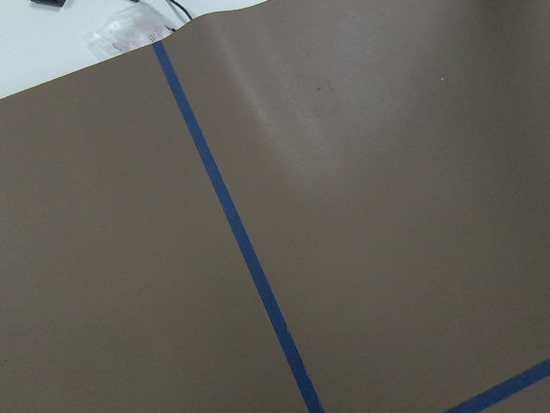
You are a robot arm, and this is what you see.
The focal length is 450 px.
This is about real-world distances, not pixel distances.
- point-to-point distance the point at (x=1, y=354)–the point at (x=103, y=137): 19.5 cm
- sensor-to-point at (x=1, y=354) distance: 34.4 cm
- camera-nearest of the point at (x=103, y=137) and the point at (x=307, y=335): the point at (x=307, y=335)
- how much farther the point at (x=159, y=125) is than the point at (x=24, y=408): 7.5 cm
